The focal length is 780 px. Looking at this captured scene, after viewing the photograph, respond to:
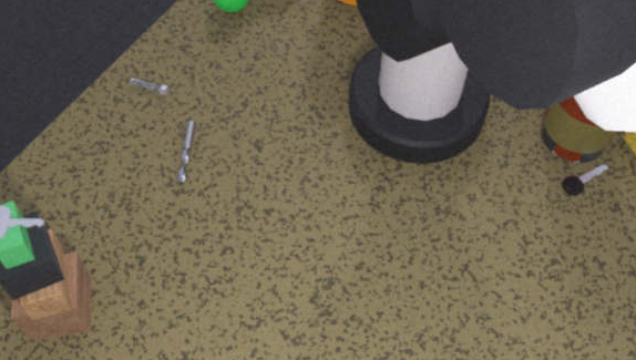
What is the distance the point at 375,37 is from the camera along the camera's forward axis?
0.657m

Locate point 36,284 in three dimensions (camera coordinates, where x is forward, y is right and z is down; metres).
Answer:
(0.581, -0.205, 0.076)

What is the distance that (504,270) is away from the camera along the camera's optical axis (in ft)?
2.253

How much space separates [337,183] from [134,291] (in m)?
0.205

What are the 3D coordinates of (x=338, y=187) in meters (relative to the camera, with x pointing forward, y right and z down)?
(0.731, 0.019, 0.007)

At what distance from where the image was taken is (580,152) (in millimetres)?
727

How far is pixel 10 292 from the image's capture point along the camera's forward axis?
57.5 centimetres

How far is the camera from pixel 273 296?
26.49 inches

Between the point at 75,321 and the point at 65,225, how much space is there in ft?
0.352

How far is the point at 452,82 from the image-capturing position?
69.1 centimetres

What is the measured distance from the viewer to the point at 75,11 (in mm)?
1928

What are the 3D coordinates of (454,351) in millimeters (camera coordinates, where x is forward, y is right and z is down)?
(648, 113, 142)

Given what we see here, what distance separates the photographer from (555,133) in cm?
72.8

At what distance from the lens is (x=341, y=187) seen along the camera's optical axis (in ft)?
2.397
